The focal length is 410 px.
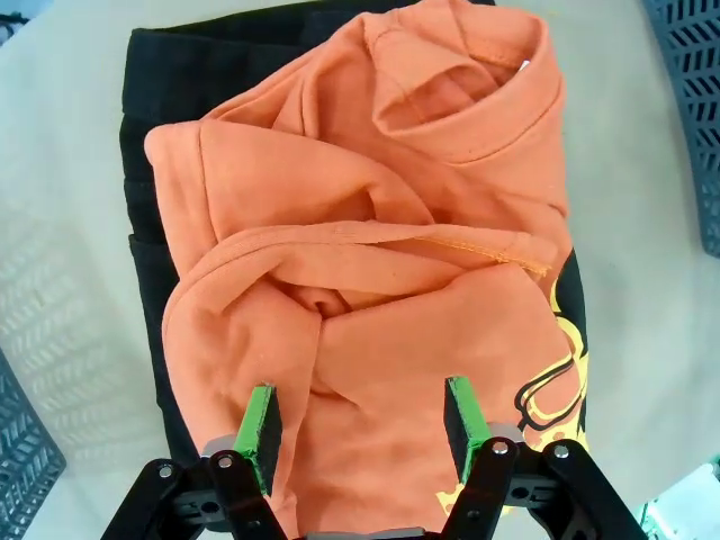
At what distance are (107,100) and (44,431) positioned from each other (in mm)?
267

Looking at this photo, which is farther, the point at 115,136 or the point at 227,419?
the point at 115,136

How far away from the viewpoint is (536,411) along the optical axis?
16.6cm

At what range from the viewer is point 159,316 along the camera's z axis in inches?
8.18

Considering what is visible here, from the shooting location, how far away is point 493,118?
0.412 feet

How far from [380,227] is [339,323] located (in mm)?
41

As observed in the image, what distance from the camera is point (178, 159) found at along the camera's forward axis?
150 mm

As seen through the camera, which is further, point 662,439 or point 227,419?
point 662,439

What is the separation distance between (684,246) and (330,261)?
0.872 feet

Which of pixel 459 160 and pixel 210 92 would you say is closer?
pixel 459 160

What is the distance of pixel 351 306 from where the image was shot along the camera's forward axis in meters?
0.16

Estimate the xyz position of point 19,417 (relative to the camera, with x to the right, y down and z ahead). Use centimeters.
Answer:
(-27.0, 11.7, 22.8)

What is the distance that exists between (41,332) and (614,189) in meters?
0.41

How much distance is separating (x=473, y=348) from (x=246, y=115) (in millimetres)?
129

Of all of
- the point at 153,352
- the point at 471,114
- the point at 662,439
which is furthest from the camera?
the point at 662,439

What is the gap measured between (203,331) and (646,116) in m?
0.29

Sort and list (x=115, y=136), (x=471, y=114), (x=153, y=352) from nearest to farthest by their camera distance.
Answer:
(x=471, y=114), (x=115, y=136), (x=153, y=352)

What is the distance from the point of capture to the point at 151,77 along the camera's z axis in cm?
16.0

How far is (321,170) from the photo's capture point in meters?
0.15

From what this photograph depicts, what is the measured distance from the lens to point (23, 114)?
192 millimetres

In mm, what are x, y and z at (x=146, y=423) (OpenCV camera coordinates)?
(-151, 108, 249)

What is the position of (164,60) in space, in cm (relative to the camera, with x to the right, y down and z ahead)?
(-9.1, -9.9, 15.7)

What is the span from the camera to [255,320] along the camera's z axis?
152mm
